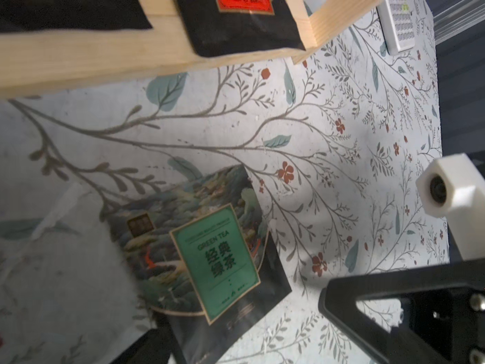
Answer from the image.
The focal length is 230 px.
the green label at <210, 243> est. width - 36 millimeters
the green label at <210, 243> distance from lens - 129 millimeters
